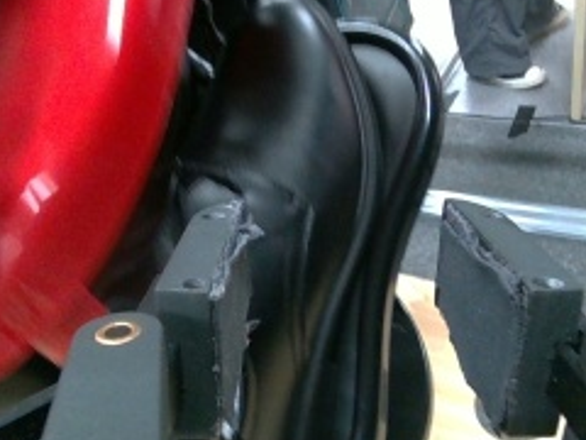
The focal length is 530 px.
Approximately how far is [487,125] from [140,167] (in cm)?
159.5

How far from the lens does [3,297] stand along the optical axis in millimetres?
99

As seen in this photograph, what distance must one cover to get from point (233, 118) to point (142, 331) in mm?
185

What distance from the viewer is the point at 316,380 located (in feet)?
0.800

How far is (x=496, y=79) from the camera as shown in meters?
1.677

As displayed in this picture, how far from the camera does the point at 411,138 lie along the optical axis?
26.6 cm

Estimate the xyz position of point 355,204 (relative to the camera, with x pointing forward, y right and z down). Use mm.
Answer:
(260, 31, -8)

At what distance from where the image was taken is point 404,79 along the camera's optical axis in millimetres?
273

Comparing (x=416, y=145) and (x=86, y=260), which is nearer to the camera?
(x=86, y=260)

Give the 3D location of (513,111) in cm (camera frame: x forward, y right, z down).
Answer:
(156.8, 66.1, -32.5)

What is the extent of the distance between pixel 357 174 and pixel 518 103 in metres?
1.511

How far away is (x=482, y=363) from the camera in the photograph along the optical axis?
3.37 inches

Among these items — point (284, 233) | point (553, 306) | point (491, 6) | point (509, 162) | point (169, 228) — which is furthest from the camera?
point (491, 6)

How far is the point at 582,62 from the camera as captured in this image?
1359 millimetres

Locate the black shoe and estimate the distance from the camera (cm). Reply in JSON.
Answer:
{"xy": [303, 167], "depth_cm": 24.5}

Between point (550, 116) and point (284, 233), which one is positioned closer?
point (284, 233)

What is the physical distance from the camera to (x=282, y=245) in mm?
233

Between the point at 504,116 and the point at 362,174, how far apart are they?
1.467 meters
